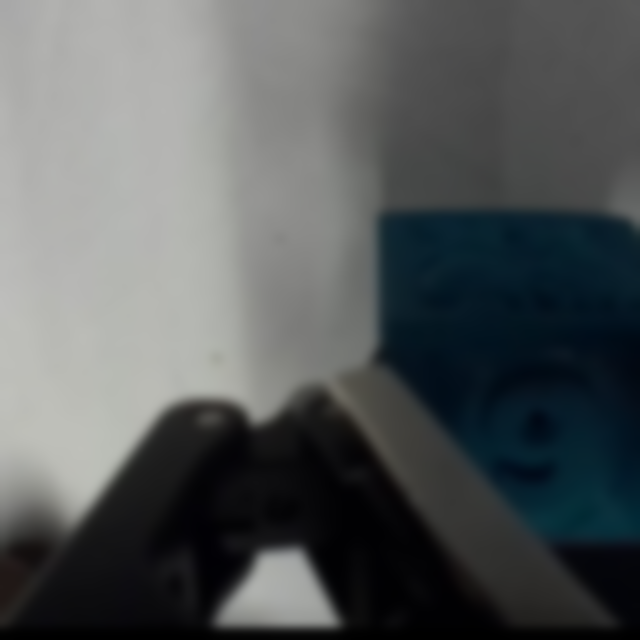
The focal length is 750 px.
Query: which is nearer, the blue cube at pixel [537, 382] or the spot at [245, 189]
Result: blue cube at pixel [537, 382]
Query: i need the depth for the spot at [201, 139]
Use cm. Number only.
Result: 19.9
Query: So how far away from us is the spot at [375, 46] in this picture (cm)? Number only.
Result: 18.1
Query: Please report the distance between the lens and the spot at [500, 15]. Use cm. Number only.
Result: 17.3
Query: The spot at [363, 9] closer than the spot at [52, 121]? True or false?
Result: true
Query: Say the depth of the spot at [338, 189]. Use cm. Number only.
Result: 19.8
